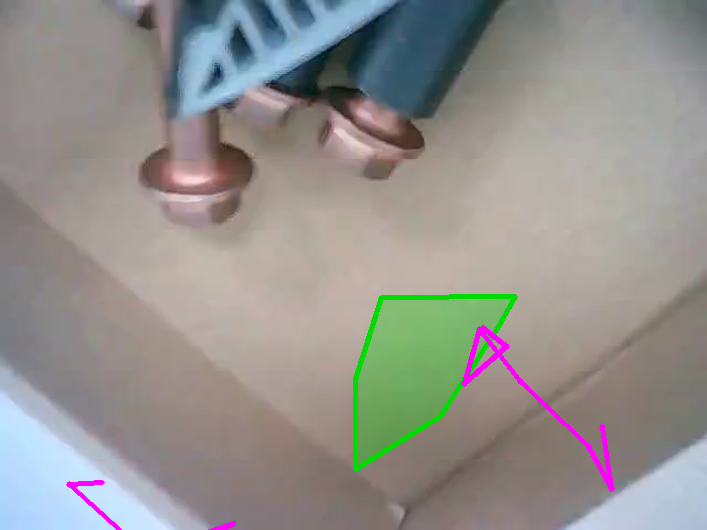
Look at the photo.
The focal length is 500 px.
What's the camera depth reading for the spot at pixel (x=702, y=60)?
Depth: 12.0 cm.
